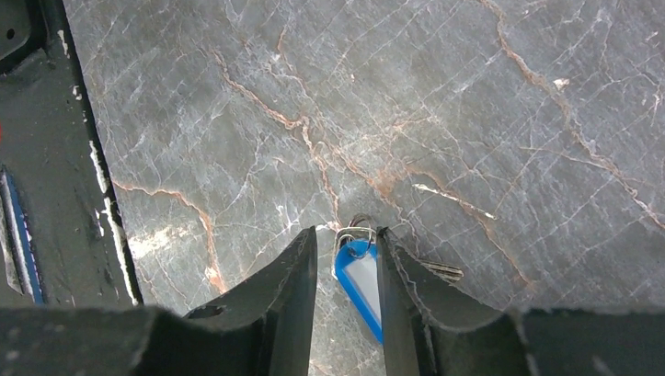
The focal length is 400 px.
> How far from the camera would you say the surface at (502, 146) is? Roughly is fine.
The camera is 0.15 meters from the surface at (502, 146).
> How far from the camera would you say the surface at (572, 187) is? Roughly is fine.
The camera is 0.14 meters from the surface at (572, 187).
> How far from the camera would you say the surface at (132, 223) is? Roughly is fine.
The camera is 0.21 meters from the surface at (132, 223).
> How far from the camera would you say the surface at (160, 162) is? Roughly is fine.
The camera is 0.20 meters from the surface at (160, 162).
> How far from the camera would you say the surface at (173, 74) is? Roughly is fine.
The camera is 0.20 meters from the surface at (173, 74).
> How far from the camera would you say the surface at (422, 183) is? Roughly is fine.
The camera is 0.16 meters from the surface at (422, 183).
